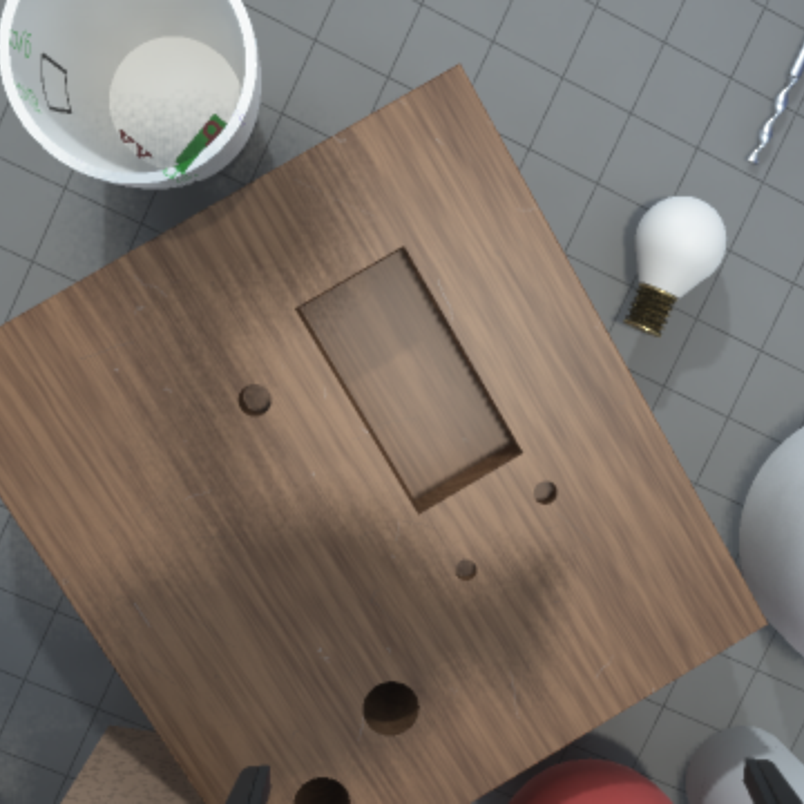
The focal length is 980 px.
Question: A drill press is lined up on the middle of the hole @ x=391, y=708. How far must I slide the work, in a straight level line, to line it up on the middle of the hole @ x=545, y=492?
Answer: ~0.076 metres.

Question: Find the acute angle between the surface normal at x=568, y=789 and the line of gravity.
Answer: ~79°.

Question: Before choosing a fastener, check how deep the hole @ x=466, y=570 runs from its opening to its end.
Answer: ~0.004 metres.

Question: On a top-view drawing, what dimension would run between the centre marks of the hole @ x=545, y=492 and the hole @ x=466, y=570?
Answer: ~0.031 metres.

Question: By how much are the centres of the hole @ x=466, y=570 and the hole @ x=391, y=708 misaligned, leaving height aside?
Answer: ~0.045 metres.

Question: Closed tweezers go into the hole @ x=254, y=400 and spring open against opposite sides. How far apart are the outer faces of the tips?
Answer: ~0.009 metres.

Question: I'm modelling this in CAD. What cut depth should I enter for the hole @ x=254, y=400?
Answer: ~0.012 metres.

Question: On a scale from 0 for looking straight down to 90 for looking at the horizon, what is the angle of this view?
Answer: ~6°.

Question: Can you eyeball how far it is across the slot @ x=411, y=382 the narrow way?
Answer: ~0.034 metres.

